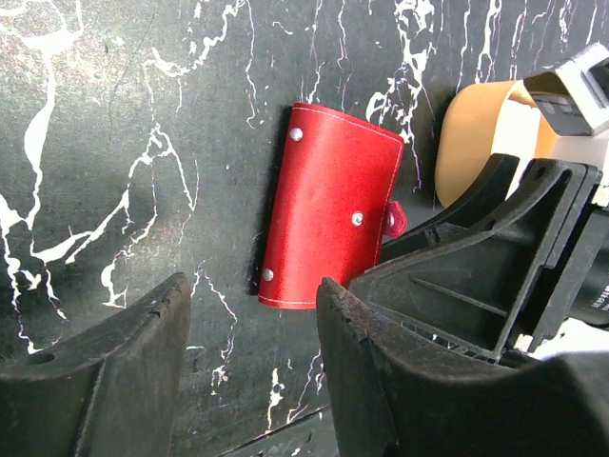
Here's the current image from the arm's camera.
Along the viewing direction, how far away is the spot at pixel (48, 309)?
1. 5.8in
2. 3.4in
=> 1. 5.8in
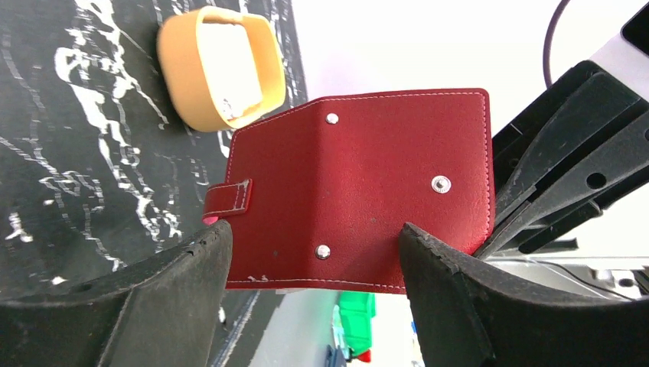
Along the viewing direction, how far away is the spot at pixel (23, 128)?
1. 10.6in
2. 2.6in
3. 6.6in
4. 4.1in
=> 3. 6.6in
